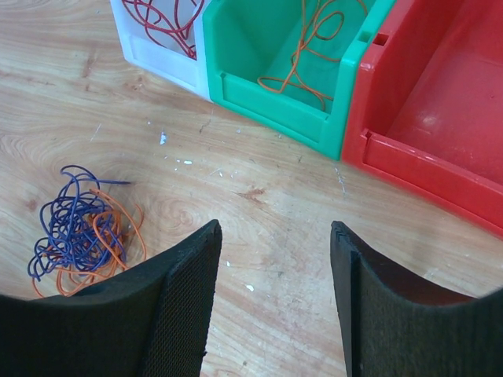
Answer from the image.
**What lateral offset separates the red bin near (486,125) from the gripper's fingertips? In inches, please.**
right 5.3 in

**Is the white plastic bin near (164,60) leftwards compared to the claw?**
yes

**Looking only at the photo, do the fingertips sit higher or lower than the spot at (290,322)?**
higher

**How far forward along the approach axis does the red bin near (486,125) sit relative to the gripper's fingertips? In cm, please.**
9.2 cm

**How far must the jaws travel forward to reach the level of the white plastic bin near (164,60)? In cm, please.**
18.8 cm

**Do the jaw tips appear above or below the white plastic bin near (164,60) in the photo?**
below

